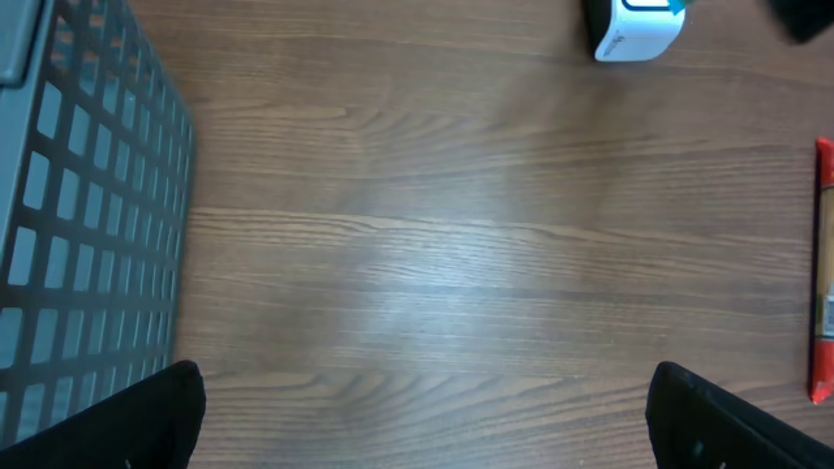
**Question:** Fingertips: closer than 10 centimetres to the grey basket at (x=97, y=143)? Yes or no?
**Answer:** no

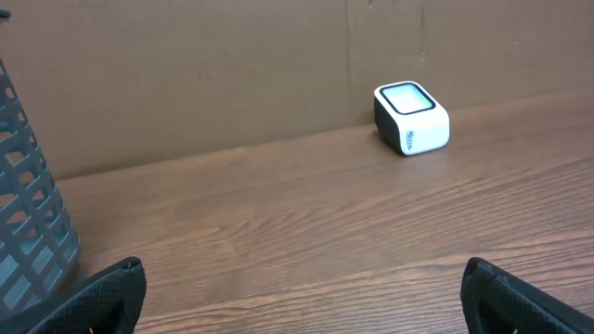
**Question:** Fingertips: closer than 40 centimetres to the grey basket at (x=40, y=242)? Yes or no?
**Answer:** yes

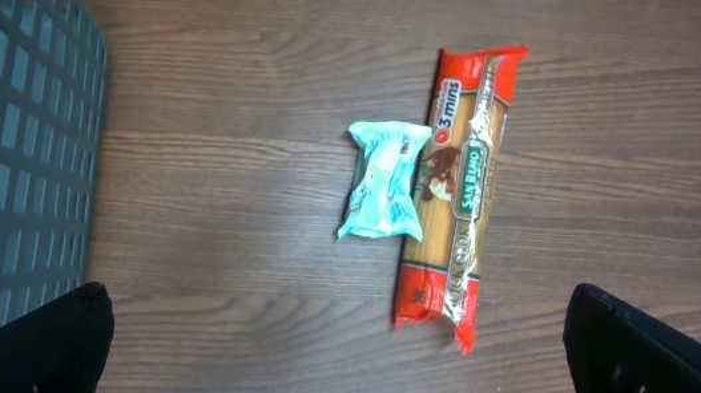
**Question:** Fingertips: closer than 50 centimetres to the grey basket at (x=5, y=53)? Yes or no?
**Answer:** yes

